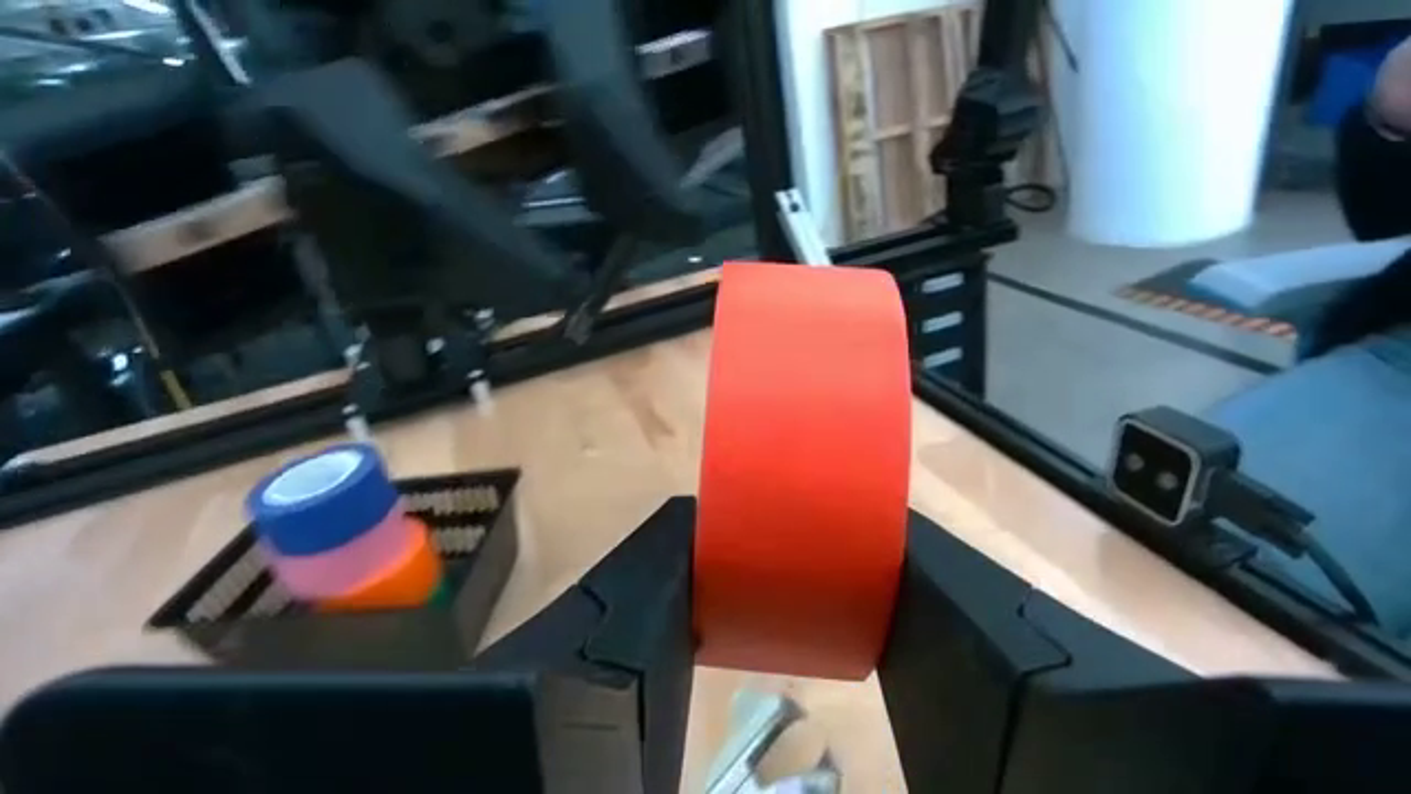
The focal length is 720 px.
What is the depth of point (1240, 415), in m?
0.648
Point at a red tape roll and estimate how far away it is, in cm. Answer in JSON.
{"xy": [805, 466], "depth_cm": 9.2}
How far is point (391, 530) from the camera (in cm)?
34.7
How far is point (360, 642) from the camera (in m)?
0.333
